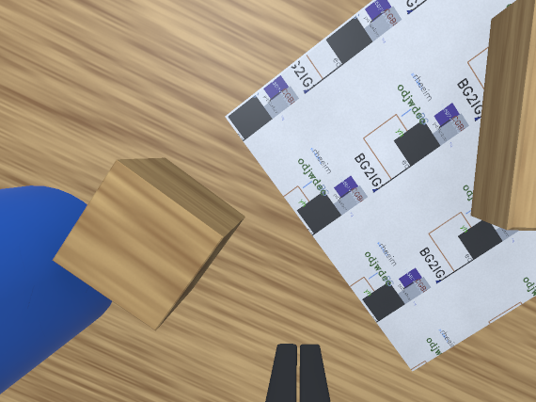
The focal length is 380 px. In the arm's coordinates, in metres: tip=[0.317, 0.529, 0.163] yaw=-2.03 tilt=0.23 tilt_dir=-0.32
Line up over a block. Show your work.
Block: pixel (148, 237)
Where the gripper would land: (304, 284)
Offset right in the picture ≈ -0.060 m
Offset up in the picture ≈ 0.036 m
Picture right, in the arm's axes = (cos(yaw), sin(yaw)) = (cos(-2.03), sin(-2.03)) = (-0.443, -0.896)
Picture up, in the arm's axes = (-sin(yaw), cos(yaw)) = (0.896, -0.443)
Move = offset right × picture right + offset up × picture up = -0.060 × (-0.443, -0.896) + 0.036 × (0.896, -0.443) = (0.059, 0.038) m
New position = tip + move = (0.317, 0.529) + (0.059, 0.038) = (0.376, 0.567) m
Length of the move = √(0.059² + 0.038²) = 0.070 m
Lined up before the move (within 0.02 m)? 0.070 ≥ 0.02, so no
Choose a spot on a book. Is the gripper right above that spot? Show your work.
Book: pixel (403, 172)
Where the gripper would land: (304, 284)
Offset right in the picture ≈ 0.045 m
Offset up in the picture ≈ 0.060 m
Picture right, in the arm's axes = (cos(yaw), sin(yaw)) = (cos(-2.03), sin(-2.03)) = (-0.443, -0.896)
Picture up, in the arm's axes = (-sin(yaw), cos(yaw)) = (0.896, -0.443)
Move = offset right × picture right + offset up × picture up = 0.045 × (-0.443, -0.896) + 0.060 × (0.896, -0.443) = (0.034, -0.067) m
New position = tip + move = (0.317, 0.529) + (0.034, -0.067) = (0.351, 0.462) m
Length of the move = √(0.034² + (-0.067)²) = 0.075 m
Lined up (within 0.02 m)? 0.075 ≥ 0.02, so no
